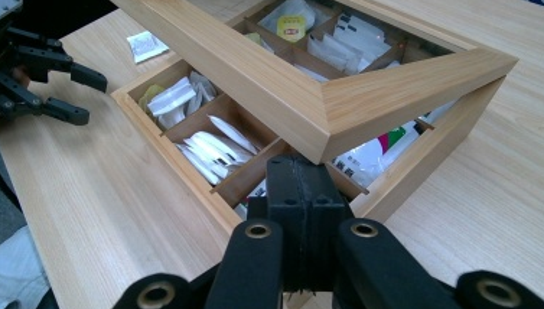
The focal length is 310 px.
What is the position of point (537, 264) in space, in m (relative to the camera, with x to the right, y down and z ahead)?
(0.192, 0.080, 0.228)

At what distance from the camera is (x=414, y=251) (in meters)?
0.24

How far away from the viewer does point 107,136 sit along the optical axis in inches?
13.71

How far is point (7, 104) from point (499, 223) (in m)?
0.45

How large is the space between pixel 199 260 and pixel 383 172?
161mm

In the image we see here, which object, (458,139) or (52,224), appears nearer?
(458,139)

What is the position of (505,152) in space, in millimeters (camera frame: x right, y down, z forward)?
(209, -2, 282)

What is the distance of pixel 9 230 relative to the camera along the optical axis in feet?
3.44

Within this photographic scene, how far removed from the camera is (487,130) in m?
0.30

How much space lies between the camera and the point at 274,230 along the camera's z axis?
0.227 feet

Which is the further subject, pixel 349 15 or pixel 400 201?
pixel 349 15

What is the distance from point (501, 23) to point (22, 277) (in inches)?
24.08

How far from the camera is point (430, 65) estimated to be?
183 mm

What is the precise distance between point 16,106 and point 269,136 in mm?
253

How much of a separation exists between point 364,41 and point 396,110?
0.602ft

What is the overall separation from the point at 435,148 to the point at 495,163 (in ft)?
0.36

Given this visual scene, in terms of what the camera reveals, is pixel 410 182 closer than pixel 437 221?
Yes

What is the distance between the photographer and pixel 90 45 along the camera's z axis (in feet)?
1.50

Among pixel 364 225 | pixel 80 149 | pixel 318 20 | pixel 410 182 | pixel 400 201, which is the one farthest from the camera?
pixel 80 149

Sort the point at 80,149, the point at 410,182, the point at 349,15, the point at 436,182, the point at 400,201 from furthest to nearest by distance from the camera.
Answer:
the point at 80,149 > the point at 349,15 > the point at 436,182 > the point at 400,201 > the point at 410,182

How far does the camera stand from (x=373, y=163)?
0.22 metres

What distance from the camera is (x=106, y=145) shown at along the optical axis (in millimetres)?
341

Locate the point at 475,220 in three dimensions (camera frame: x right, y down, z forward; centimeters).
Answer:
(16.2, 5.2, 25.1)
